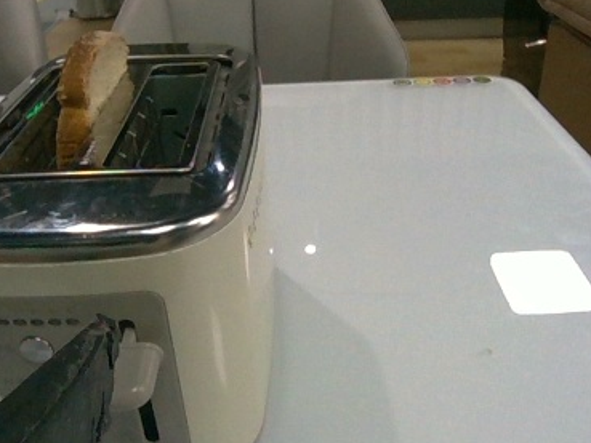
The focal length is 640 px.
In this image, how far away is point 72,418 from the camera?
8.6 cm

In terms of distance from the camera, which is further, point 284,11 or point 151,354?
point 284,11

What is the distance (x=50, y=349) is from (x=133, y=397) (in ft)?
0.16

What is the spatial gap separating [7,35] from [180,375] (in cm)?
86.1

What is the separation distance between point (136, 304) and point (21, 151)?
117mm

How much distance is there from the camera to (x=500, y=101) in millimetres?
819

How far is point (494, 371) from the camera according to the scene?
1.463 feet

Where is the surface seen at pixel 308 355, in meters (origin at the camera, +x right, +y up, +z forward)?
(0.009, -0.096, 0.463)

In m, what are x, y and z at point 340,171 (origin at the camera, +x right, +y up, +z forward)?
(0.048, 0.054, 0.680)

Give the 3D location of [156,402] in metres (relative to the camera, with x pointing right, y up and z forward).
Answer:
(-0.065, -0.085, 0.305)

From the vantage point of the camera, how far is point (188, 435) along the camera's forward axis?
0.33 m

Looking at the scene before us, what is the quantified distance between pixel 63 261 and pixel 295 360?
0.24 m

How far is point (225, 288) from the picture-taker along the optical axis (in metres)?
0.29

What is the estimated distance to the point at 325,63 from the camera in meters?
1.05

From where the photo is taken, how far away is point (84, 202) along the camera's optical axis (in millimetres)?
271

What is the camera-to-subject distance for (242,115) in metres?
0.35

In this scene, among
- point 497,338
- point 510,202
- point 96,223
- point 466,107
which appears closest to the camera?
point 96,223

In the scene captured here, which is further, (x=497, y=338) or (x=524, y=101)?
(x=524, y=101)

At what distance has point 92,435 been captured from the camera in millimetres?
92

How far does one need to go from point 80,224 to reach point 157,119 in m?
0.18

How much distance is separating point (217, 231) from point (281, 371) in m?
0.20

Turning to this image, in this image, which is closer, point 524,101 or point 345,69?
point 524,101

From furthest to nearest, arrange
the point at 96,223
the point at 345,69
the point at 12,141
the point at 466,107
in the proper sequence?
the point at 345,69, the point at 466,107, the point at 12,141, the point at 96,223
